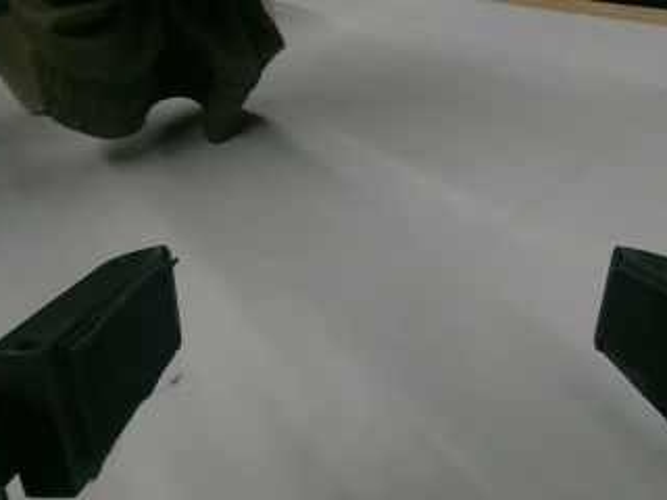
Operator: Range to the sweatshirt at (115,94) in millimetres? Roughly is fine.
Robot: 256 millimeters
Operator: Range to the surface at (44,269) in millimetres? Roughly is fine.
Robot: 227 millimeters
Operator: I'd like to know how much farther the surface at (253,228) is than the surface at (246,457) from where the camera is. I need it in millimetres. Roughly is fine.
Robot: 84 millimeters
